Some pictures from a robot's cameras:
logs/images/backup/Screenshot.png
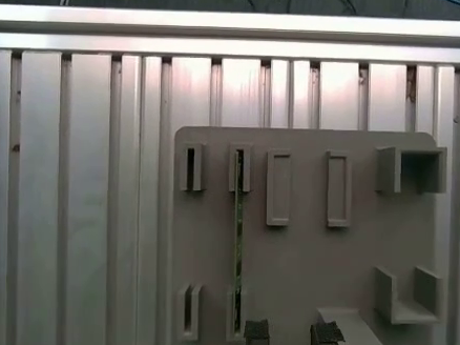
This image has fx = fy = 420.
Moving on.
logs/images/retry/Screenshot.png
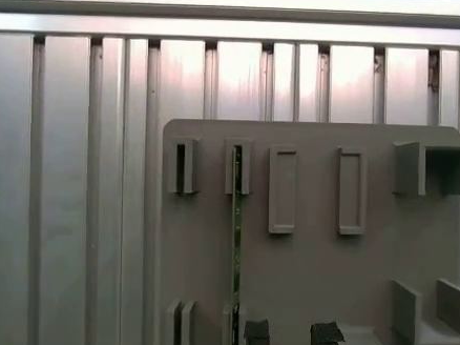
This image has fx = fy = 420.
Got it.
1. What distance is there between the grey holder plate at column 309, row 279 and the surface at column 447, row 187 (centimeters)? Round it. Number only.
11
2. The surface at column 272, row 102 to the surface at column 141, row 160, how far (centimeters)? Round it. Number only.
10
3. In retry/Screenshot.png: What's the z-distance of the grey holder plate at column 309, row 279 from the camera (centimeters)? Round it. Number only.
28
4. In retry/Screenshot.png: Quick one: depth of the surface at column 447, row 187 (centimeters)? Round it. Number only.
27
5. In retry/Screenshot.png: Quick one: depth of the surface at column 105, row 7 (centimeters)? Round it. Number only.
30
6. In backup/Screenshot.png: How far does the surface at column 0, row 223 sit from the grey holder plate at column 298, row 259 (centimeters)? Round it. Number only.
24
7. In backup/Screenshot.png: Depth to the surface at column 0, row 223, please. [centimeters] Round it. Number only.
34
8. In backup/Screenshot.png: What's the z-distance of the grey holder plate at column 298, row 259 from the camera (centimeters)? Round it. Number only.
32
